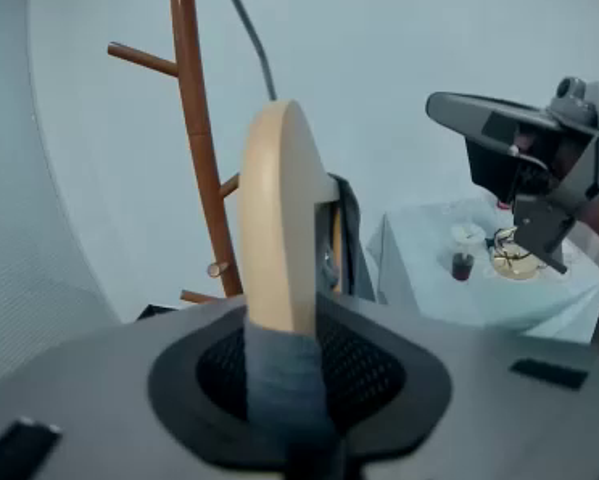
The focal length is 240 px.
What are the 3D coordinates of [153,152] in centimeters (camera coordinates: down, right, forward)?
(-37.6, -67.9, 95.8)

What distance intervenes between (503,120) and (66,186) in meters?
1.626

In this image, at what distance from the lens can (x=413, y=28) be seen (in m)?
0.633

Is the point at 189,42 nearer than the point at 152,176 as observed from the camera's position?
Yes

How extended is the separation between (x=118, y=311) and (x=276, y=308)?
5.714 ft

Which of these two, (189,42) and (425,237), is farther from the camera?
(425,237)

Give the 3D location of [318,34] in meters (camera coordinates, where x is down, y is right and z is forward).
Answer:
(-0.740, 0.076, 0.676)

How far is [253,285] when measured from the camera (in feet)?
0.283

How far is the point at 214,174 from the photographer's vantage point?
0.284 m

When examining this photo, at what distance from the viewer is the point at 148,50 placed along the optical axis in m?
0.729

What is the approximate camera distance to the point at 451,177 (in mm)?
943

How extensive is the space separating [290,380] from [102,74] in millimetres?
1442

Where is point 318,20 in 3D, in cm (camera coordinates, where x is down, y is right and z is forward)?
(-78.9, 7.7, 64.6)

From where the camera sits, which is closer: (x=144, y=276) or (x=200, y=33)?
(x=200, y=33)

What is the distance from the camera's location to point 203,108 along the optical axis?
0.240 meters

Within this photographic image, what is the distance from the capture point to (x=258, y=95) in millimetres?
809

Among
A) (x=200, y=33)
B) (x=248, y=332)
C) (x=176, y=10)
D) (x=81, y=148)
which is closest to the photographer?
(x=248, y=332)

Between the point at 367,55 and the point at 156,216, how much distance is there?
1206 millimetres

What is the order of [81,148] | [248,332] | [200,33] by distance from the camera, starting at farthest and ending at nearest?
1. [81,148]
2. [200,33]
3. [248,332]

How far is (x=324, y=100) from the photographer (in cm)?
80.8

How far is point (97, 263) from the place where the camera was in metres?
1.185

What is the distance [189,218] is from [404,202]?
99.4 cm
